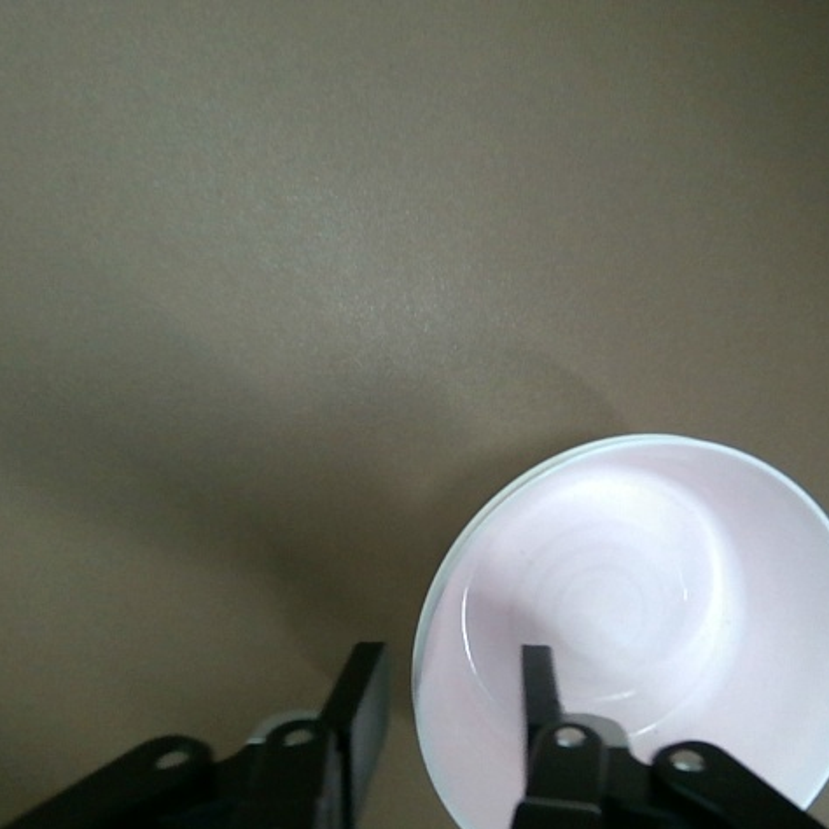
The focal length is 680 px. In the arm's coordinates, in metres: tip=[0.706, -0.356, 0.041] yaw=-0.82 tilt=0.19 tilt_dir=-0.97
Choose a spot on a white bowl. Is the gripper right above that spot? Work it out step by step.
White bowl: pixel (689, 590)
Spot straight below the gripper: (441, 637)
Offset right in the picture ≈ 0.077 m
Offset up in the picture ≈ 0.006 m
Picture right, in the arm's axes = (cos(yaw), sin(yaw)) = (cos(-0.82), sin(-0.82)) = (0.682, -0.731)
Picture up, in the arm's axes = (-sin(yaw), cos(yaw)) = (0.731, 0.682)
Move = offset right × picture right + offset up × picture up = 0.077 × (0.682, -0.731) + 0.006 × (0.731, 0.682) = (0.057, -0.052) m
New position = tip + move = (0.706, -0.356) + (0.057, -0.052) = (0.763, -0.408) m
Distance to move = √(0.057² + (-0.052)²) = 0.077 m
Lined up (within 0.02 m)? 0.077 ≥ 0.02, so no
